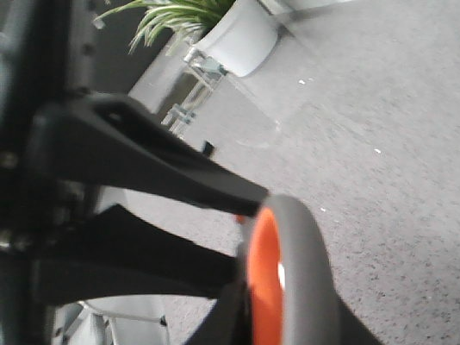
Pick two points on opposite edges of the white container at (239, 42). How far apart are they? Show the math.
True size ≈ 12.2 cm
Opposite edges: (221, 19), (263, 59)
Size in the image = √((263 − 221)² + (59 − 19)²) = 58 px
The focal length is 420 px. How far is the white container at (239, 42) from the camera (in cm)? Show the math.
Depth = focal length × true size / size in the image = 420 × 12.2 / 58 = 88.3 cm
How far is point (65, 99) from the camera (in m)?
0.14
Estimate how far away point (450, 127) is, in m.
0.43
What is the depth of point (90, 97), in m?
0.15
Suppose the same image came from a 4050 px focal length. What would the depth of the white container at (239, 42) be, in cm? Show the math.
Depth = focal length × true size / size in the image = 4050 × 12.2 / 58 = 851.9 cm
